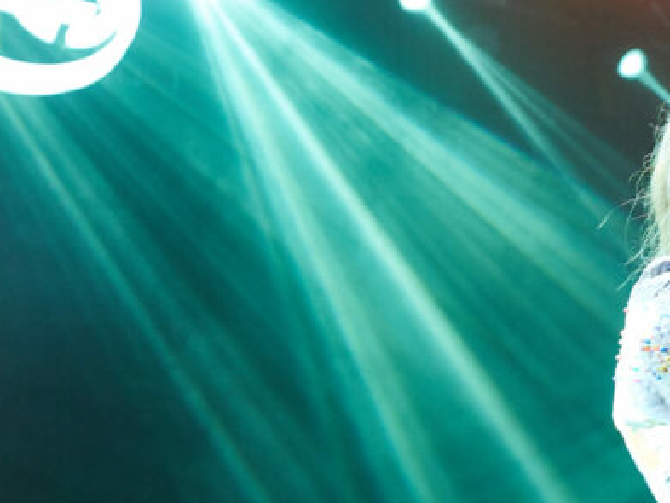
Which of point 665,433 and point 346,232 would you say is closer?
point 665,433

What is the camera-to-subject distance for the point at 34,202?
5.41m

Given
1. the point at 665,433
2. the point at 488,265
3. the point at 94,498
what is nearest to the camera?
the point at 665,433

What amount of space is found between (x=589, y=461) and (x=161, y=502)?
2082mm

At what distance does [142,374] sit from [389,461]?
3.86ft

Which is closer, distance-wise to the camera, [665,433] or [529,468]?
[665,433]

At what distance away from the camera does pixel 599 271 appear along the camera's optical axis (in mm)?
6208

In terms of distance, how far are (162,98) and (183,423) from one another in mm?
1543

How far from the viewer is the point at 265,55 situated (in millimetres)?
5983

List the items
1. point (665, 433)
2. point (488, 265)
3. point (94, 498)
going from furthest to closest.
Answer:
point (488, 265) > point (94, 498) > point (665, 433)

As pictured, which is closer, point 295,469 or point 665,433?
point 665,433

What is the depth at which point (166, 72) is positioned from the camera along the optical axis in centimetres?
573

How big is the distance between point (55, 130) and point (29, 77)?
40cm

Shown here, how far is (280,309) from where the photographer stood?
5.60 m

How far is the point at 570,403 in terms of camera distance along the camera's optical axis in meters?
5.86

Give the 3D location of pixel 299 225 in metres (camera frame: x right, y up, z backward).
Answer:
(-0.16, 0.12, -5.75)

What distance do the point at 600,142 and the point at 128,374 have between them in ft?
9.40

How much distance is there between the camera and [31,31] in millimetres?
5246

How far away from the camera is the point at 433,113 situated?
6154mm

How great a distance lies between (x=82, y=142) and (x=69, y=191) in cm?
25

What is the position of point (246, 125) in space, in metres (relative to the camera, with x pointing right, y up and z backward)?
(-0.42, 0.61, -5.82)

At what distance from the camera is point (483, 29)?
20.3 feet

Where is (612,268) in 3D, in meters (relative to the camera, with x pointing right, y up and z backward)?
(1.51, -0.09, -6.23)
